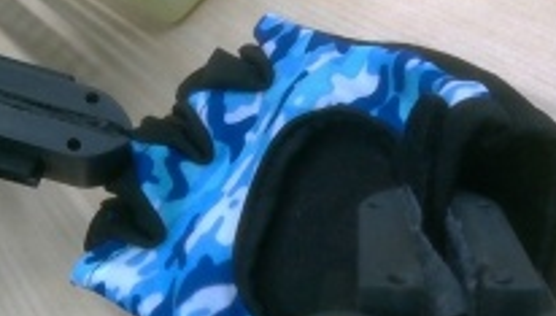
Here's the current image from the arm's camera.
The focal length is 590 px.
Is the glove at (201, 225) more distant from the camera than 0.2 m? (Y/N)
N

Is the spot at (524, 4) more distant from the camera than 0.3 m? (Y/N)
N

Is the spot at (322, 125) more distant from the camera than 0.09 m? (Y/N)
Y

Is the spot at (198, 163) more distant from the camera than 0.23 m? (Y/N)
N

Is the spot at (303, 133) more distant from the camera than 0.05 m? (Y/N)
Y

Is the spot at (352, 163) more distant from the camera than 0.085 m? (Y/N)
Y

